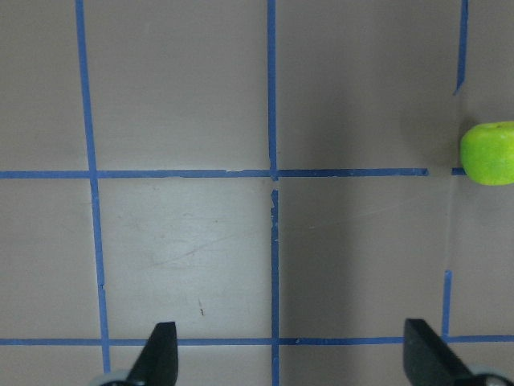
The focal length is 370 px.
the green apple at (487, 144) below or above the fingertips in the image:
Above.
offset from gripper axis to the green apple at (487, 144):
Right 250 mm, up 84 mm.
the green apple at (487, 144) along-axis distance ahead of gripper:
283 mm.
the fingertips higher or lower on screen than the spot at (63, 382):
Higher.
